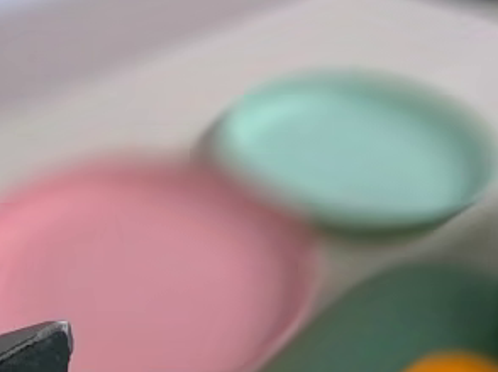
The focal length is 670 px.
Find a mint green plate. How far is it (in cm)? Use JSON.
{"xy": [358, 149], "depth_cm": 48.9}
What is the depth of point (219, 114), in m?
0.55
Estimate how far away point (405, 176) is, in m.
0.46
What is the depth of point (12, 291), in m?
0.36
